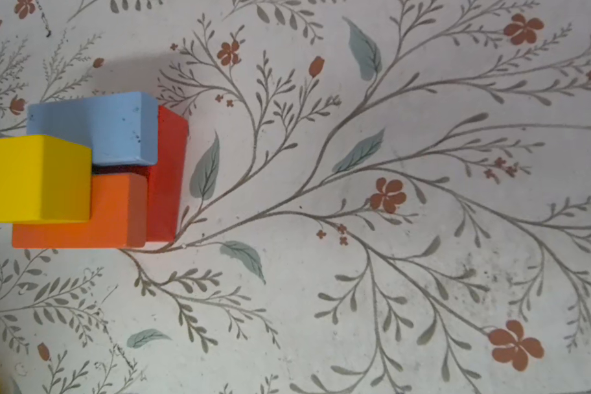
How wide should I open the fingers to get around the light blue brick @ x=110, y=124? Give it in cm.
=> 2.8 centimeters
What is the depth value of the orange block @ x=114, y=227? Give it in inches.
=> 7.2 inches
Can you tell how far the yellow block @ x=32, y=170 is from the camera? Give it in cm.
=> 16.0 centimeters
